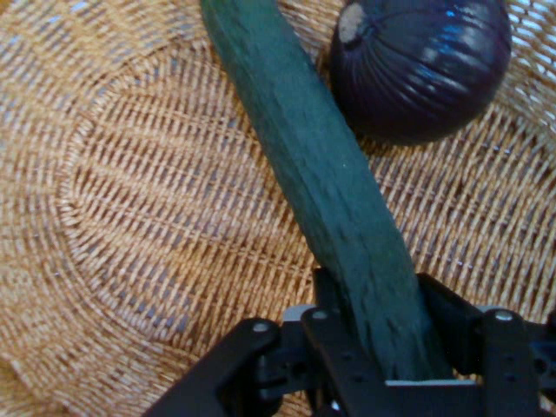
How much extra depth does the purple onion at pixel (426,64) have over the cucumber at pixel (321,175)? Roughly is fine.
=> ~1in.
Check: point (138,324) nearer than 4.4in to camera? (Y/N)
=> N.
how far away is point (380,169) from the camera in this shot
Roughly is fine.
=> ~10in.
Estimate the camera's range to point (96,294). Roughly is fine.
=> ~10in.
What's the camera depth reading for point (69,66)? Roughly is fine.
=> ~11in.
